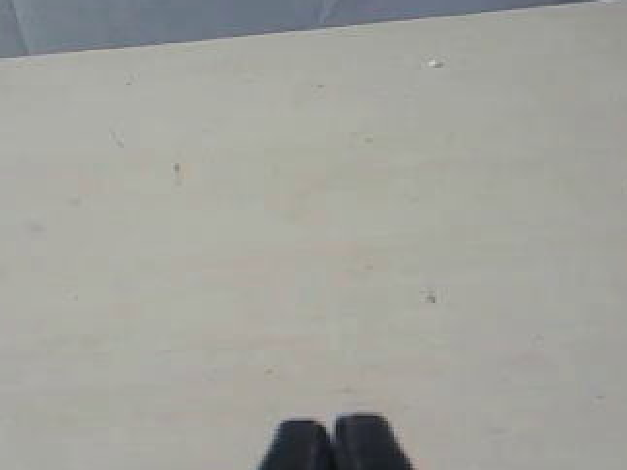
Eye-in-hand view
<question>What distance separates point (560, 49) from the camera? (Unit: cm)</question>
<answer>The camera is 61.8 centimetres from point (560, 49).</answer>
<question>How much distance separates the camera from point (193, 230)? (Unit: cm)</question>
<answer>47.7 centimetres or so.</answer>
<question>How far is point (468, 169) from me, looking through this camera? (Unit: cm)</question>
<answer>50.2 centimetres.</answer>
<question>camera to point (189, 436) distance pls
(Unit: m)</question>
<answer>It's about 0.359 metres away.</answer>
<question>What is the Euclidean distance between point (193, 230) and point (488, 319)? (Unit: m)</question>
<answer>~0.159 metres</answer>
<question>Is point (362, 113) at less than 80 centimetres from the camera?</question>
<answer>Yes</answer>
